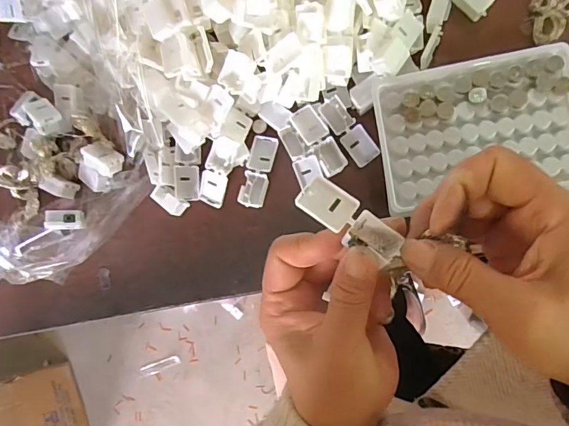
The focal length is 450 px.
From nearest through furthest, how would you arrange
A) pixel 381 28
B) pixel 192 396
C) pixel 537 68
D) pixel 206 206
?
1. pixel 537 68
2. pixel 381 28
3. pixel 206 206
4. pixel 192 396

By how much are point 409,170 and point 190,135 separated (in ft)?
0.532

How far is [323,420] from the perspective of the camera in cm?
22.7

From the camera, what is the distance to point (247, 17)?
31.8 cm

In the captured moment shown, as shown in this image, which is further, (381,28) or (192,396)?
(192,396)

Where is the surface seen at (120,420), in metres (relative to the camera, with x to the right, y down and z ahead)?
(-0.409, 0.520, 1.091)

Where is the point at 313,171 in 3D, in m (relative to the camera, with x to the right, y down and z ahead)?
(0.023, -0.031, 0.347)

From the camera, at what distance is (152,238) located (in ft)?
1.203

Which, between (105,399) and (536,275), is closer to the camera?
(536,275)

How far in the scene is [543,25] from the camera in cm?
32.9

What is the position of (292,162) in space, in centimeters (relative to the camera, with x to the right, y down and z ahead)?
(0.7, -3.8, 34.9)

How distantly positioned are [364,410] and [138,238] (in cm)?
23.2

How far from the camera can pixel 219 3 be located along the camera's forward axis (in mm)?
317

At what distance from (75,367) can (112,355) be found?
101mm

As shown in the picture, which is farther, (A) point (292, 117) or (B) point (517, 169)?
(A) point (292, 117)

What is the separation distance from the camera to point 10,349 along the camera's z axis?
1.228 m

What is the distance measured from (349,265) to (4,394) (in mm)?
1016

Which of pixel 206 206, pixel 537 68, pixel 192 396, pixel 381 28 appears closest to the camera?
pixel 537 68

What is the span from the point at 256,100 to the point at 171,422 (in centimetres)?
98.4

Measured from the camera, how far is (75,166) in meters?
0.377

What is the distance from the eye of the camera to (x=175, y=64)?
32.8 cm

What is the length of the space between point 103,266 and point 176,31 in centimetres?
19.3

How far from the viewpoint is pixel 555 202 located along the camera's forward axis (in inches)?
7.17
